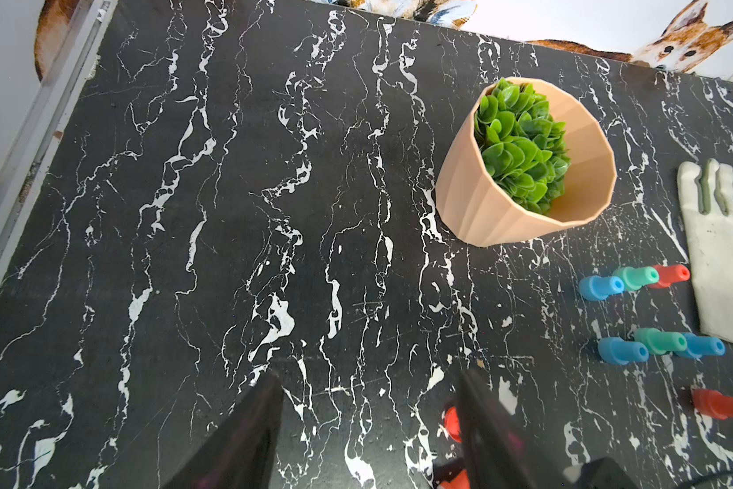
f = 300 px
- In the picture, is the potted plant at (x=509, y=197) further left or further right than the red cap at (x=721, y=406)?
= left
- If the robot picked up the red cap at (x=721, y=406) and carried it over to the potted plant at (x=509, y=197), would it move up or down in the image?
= up
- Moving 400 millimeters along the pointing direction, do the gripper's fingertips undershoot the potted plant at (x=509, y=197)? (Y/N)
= N
